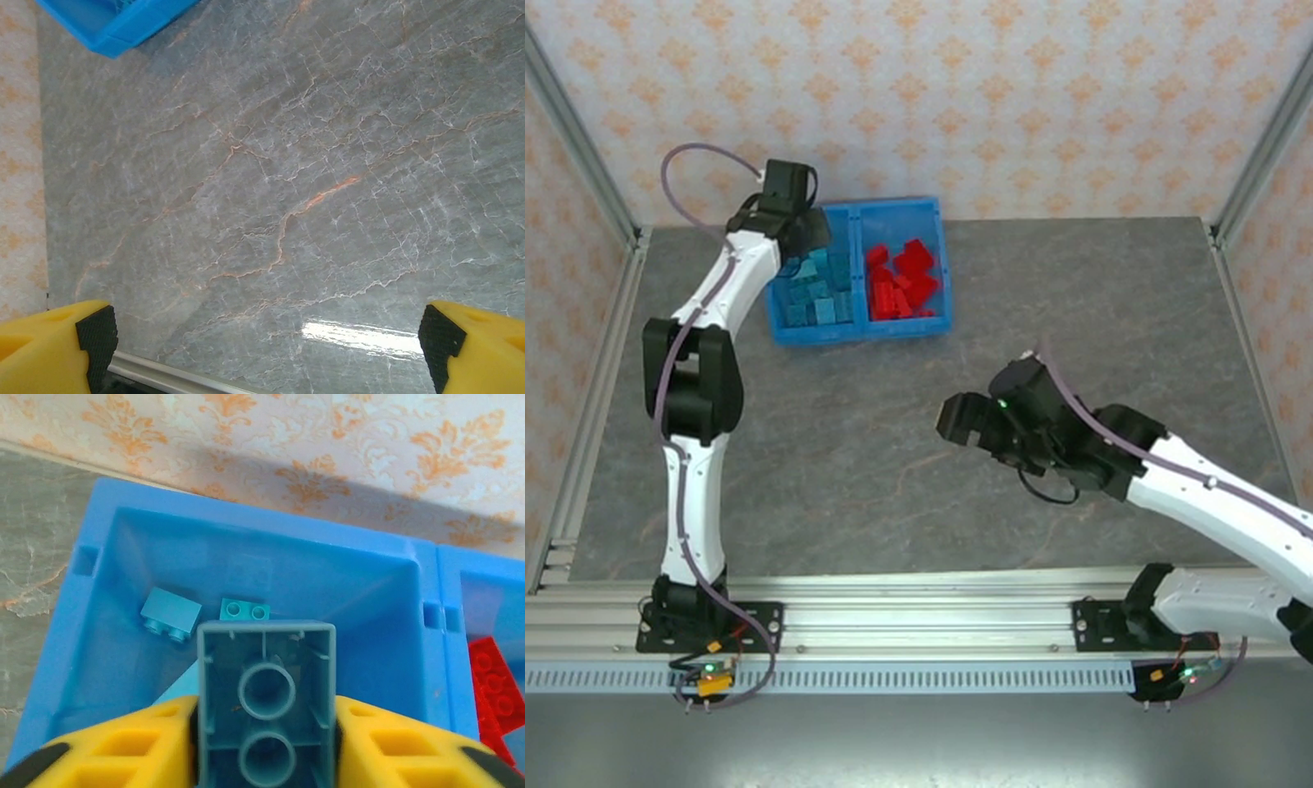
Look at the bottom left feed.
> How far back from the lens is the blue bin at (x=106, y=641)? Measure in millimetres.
135 mm
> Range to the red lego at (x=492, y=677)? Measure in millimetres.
233 mm
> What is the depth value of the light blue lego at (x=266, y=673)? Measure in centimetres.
8.2 cm
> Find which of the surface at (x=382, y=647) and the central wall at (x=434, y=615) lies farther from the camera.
the surface at (x=382, y=647)
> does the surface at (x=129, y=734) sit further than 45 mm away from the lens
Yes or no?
yes
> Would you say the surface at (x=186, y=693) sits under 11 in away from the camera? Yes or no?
yes
